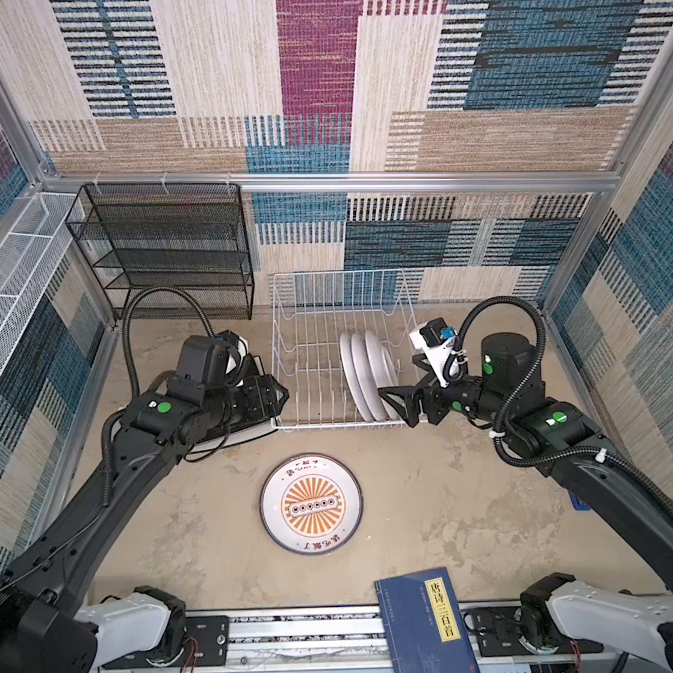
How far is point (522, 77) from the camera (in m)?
0.826
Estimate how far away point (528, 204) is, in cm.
104.0
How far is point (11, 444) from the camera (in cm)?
85.9
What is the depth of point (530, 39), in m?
0.778
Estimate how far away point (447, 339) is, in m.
0.633
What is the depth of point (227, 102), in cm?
84.6
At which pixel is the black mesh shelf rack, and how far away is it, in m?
(158, 251), 1.117 m
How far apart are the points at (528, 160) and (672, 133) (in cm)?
23.8
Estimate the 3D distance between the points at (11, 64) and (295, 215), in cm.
57.8
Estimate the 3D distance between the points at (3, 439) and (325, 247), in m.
0.782
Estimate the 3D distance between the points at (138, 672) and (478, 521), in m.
0.640
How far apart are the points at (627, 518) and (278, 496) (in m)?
0.588
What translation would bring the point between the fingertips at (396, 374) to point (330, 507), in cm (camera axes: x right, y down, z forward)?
-10.2, 26.3, 13.5
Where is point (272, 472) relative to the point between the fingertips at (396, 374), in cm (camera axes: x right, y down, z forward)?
-21.8, 20.5, 17.5
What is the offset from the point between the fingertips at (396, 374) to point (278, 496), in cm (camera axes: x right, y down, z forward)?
-20.4, 24.6, 14.7
